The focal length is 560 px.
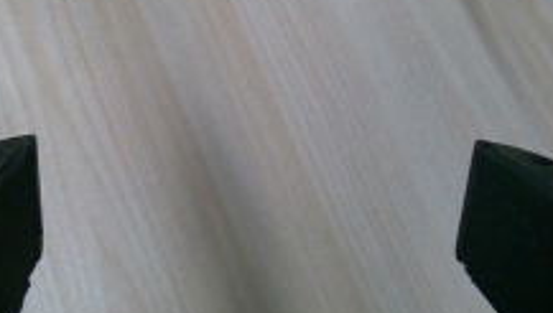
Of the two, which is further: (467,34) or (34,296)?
(467,34)

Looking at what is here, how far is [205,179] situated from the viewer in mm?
173

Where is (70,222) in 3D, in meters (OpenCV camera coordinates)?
(-0.064, 0.021, 0.167)

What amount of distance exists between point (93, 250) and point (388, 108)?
4.05 inches

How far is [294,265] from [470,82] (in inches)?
3.18

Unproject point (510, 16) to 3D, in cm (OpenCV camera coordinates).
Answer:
(7.5, -4.6, 18.9)

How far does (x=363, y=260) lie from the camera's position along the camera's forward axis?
176 millimetres

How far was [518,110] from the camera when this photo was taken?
0.186 metres

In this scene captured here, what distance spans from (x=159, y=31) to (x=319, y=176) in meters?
0.069

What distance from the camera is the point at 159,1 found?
0.580 feet

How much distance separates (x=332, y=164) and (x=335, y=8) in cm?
5.1

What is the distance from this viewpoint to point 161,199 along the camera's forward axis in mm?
171

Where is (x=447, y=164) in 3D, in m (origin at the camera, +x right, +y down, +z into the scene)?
(0.052, 0.002, 0.182)

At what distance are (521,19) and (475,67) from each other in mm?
23

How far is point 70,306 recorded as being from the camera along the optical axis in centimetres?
16.4

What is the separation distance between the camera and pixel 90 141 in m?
0.170

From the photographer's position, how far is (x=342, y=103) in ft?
0.591

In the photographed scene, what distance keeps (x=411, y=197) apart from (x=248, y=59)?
66mm

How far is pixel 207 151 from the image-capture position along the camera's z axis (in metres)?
0.174
